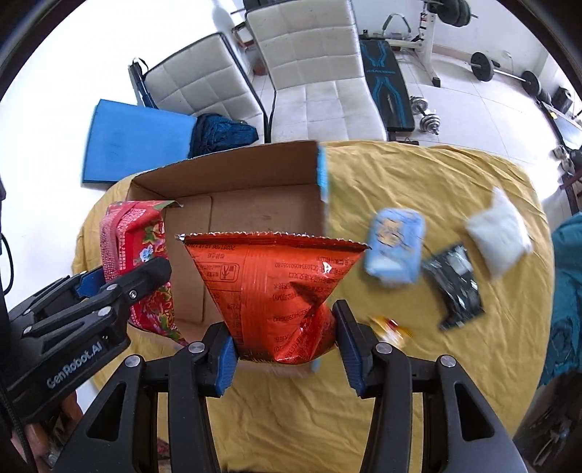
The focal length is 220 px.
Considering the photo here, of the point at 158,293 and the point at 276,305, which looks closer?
the point at 276,305

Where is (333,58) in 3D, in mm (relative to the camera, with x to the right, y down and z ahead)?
(171, -737, 633)

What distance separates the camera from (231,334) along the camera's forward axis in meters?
0.09

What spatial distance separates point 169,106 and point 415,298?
100.4cm

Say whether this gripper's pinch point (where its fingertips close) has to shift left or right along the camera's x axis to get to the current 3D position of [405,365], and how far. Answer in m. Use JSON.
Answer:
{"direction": "right", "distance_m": 0.040}

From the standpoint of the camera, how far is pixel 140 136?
1.846ft

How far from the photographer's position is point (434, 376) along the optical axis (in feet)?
0.20

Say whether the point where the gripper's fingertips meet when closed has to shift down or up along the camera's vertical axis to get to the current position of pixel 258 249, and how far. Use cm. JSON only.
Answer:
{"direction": "up", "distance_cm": 3.6}

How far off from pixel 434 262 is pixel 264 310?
0.933 feet

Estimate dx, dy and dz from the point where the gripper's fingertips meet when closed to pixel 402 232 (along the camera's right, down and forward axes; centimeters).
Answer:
(14.4, -5.6, 13.2)

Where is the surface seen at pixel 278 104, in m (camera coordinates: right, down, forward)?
(-0.044, -0.578, 0.777)

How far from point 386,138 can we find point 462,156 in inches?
17.07

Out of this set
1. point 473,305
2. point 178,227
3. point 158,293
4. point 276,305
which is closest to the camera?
point 276,305

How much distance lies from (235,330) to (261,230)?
261 millimetres

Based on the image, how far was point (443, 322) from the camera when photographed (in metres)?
0.25

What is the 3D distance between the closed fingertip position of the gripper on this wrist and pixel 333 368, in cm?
21.2

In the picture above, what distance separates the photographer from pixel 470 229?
0.806 feet

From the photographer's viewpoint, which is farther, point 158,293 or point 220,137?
point 220,137

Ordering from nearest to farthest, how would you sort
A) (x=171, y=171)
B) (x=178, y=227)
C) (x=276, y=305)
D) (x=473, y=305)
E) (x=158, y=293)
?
1. (x=276, y=305)
2. (x=158, y=293)
3. (x=473, y=305)
4. (x=171, y=171)
5. (x=178, y=227)

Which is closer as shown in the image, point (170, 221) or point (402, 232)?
point (402, 232)

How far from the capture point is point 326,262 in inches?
3.36

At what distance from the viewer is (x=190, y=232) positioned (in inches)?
14.73

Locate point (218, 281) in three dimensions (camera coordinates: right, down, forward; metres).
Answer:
(-0.027, 0.013, 0.083)

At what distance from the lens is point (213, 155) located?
265 millimetres

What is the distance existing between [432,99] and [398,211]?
1441mm

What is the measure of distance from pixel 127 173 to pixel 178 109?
0.36 metres

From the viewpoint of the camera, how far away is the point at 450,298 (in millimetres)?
244
